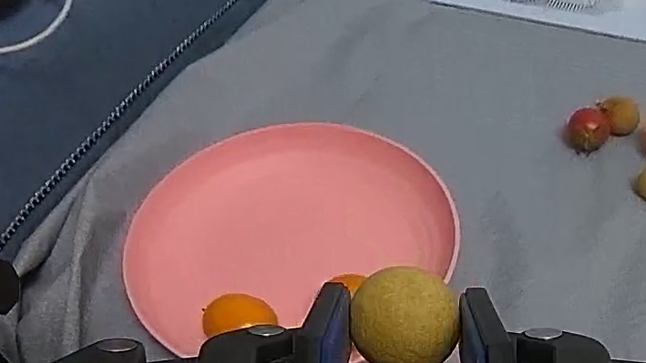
Planning a pinch grasp on the small round yellow fruit at pixel (x=405, y=311): how wide is it, in m? Round it.
Answer:
0.02m
Which is the more faraway one, the small round yellow fruit at pixel (x=405, y=311) or the red fruit at pixel (x=587, y=130)?
Answer:
the red fruit
